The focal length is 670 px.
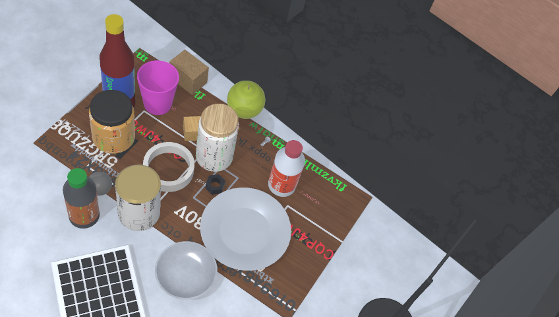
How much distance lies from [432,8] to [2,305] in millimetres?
1993

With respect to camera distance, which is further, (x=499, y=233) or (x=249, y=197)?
(x=499, y=233)

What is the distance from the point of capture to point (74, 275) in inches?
43.70

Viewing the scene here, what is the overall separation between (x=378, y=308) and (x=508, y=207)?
3.830ft

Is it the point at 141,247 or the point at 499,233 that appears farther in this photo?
the point at 499,233

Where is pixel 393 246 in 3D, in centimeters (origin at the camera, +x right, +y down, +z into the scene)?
(21.3, 16.4, 125.3)

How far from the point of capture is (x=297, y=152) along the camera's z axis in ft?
3.830

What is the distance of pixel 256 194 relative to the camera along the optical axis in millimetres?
1244

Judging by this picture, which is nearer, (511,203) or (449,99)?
(511,203)

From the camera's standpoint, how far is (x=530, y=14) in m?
2.319

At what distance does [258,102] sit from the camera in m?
1.302

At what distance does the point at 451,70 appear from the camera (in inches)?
96.89

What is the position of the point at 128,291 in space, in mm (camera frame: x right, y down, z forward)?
(-249, 219, 1110)

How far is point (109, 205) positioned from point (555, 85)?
181.7 cm

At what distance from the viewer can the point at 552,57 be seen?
236.4cm

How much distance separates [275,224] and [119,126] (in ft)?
1.080

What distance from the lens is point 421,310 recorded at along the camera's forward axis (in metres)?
1.195
